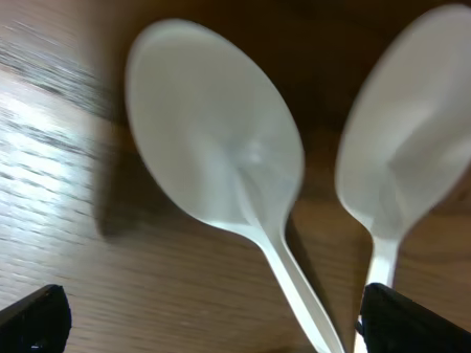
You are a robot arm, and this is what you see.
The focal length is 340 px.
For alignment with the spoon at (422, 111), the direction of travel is right.
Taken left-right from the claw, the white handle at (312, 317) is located 41 mm right.
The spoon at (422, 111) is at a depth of 90 mm.
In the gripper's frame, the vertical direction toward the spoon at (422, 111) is up.
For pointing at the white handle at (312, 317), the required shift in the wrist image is down.
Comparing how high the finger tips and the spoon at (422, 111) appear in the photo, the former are lower.
